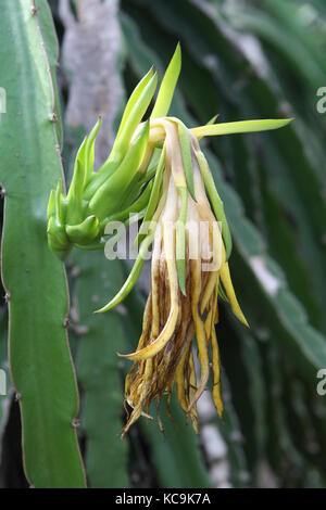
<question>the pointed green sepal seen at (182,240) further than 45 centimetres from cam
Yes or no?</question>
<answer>Yes</answer>
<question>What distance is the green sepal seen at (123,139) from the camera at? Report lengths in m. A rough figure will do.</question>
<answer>About 0.80 metres</answer>
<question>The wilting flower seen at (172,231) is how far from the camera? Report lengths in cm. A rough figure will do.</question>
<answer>About 77 centimetres</answer>
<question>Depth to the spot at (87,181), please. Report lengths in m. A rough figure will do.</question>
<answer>About 0.82 metres</answer>
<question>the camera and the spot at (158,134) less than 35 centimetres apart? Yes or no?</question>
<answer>No</answer>
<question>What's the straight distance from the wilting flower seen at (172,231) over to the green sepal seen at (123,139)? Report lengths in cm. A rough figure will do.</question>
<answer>About 8 centimetres</answer>
